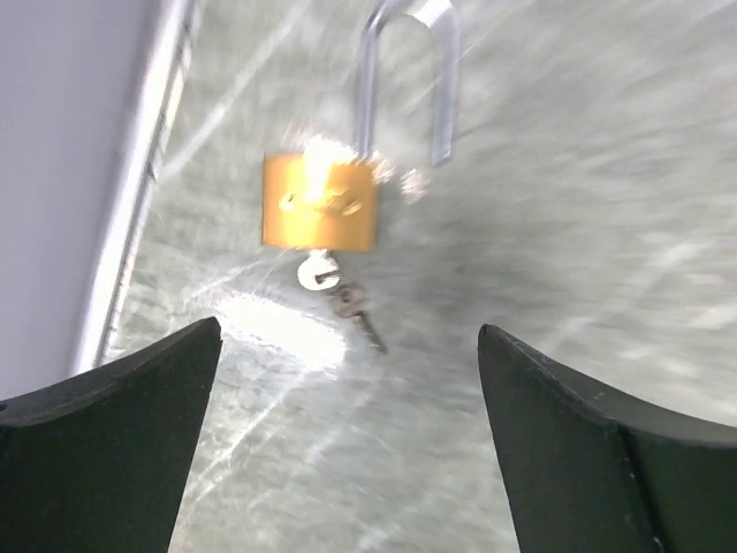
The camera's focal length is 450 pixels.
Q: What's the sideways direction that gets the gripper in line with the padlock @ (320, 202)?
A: Left
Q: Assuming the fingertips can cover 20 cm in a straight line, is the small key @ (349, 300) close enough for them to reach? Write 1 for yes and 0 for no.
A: 1
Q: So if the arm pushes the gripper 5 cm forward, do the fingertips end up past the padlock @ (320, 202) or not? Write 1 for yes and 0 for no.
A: 0
